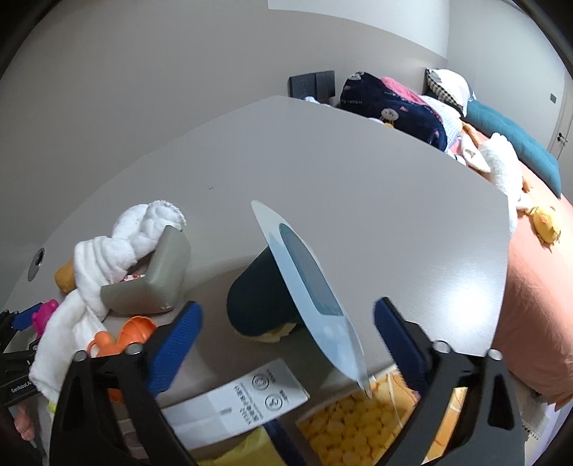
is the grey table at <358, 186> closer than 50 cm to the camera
yes
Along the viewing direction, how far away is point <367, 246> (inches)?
about 6 in
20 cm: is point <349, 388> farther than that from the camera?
no
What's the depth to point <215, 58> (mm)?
about 273 mm
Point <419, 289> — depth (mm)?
about 138 mm
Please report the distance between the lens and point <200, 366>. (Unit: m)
about 0.12 m
